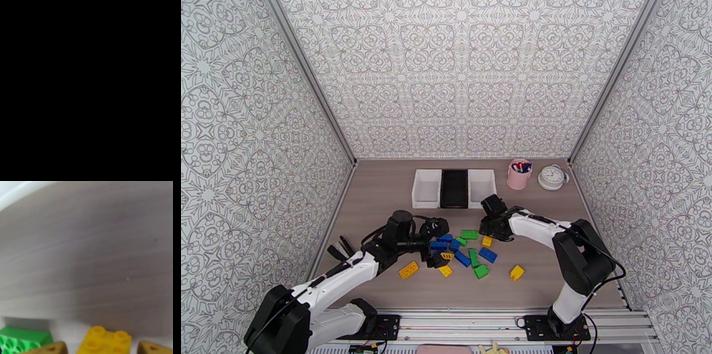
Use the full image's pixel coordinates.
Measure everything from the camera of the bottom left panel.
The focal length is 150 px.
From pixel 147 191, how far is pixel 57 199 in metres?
0.064

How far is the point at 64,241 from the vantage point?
10.4cm

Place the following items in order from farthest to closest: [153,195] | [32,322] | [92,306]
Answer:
[32,322] > [92,306] > [153,195]

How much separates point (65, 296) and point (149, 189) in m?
0.095

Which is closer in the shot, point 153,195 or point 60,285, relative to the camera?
point 153,195

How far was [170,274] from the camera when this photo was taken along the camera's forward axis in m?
0.085

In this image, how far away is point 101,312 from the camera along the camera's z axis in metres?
0.102

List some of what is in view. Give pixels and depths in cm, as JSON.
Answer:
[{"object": "yellow four-stud brick", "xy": [103, 352], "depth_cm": 7.5}]

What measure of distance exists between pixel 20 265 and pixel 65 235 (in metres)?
0.049

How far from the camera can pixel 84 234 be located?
0.324 ft

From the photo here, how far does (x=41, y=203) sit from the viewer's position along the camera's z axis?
0.106 meters

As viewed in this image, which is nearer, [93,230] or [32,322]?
[93,230]

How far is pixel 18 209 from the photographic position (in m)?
0.114

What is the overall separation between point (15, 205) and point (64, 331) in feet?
0.380

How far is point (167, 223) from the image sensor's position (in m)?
0.082

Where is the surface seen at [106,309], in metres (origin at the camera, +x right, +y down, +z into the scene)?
(0.013, 0.028, 0.101)

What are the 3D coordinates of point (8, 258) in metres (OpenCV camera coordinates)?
(-0.071, -0.009, 0.123)

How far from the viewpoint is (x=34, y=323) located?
123mm
